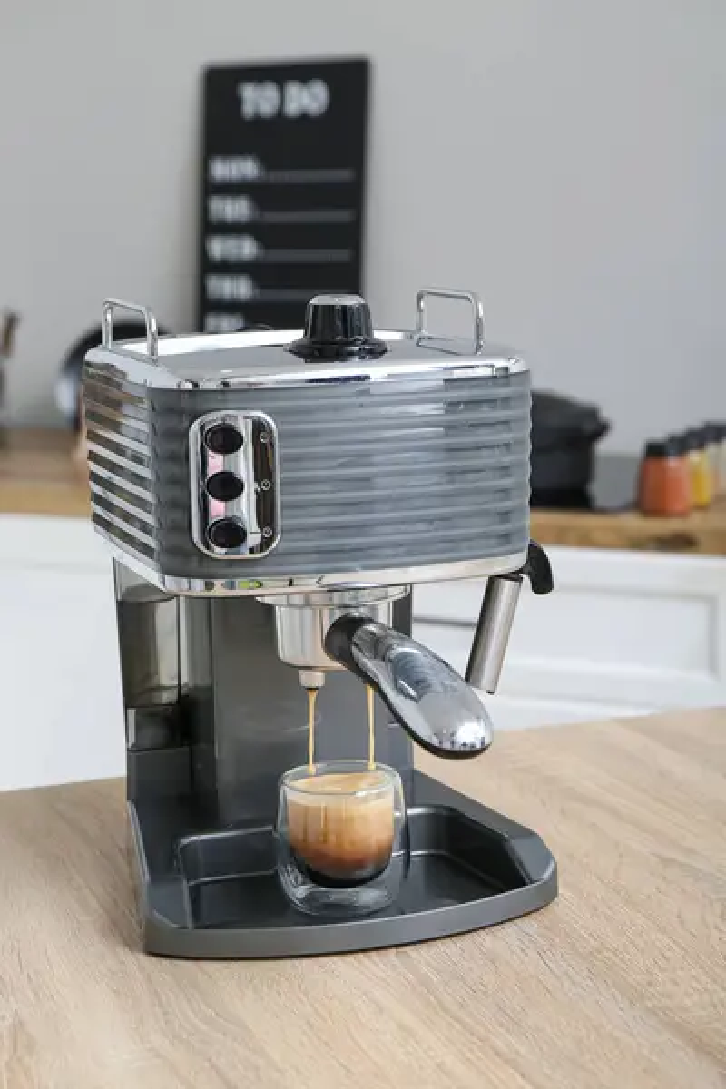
Find the depth of the glass espresso cup located at (342, 837).
Answer:
4.2 feet
The spot at pixel (131, 447) is how far from the glass espresso cup located at (342, 837)?
Answer:
0.8 feet
What's the camera depth reading for the spot at pixel (131, 447)?
Answer:
4.1 feet
What's the distance to the drip tray located at (425, 904) from the camera position?
Answer:
4.2 feet
In terms of distance to the camera, which is greater: the spot at pixel (302, 403) or the spot at pixel (137, 679)?
Answer:
the spot at pixel (137, 679)
